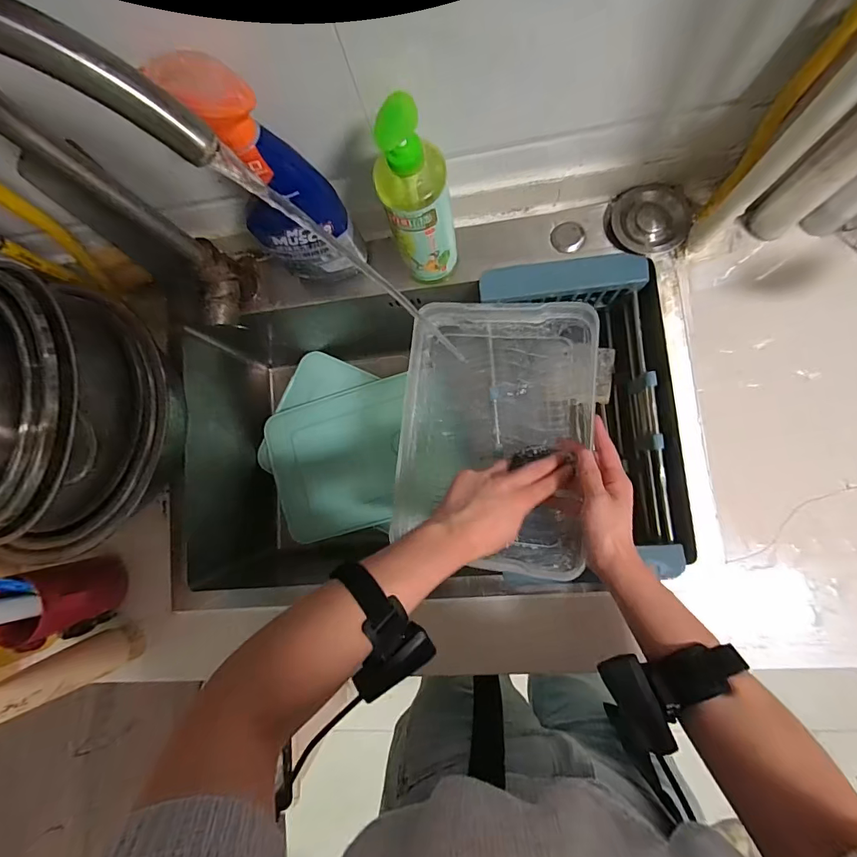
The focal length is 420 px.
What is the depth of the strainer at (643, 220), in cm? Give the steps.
Opposite edges: (603, 219), (693, 219)
Physical size ≈ 10.4 cm
Apparent size = 693 - 603 = 90 px
Distance = focal length * physical size / apparent size = 420 * 10.4 / 90 = 48.5 cm
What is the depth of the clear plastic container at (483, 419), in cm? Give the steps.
Opposite edges: (494, 303), (494, 571)
Physical size ≈ 32.8 cm
Apparent size = 571 - 303 = 268 px
Distance = focal length * physical size / apparent size = 420 * 32.8 / 268 = 51.4 cm
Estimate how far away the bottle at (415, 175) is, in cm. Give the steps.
Opposite edges: (393, 92), (432, 284)
Physical size ≈ 19.0 cm
Apparent size = sqrt((432 - 393)^2 + (284 - 92)^2) = 196 px
Distance = focal length * physical size / apparent size = 420 * 19.0 / 196 = 40.7 cm
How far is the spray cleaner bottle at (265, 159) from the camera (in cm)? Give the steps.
Opposite edges: (169, 52), (345, 278)
Physical size ≈ 27.3 cm
Apparent size = sqrt((345 - 169)^2 + (278 - 52)^2) = 286 px
Distance = focal length * physical size / apparent size = 420 * 27.3 / 286 = 40.1 cm
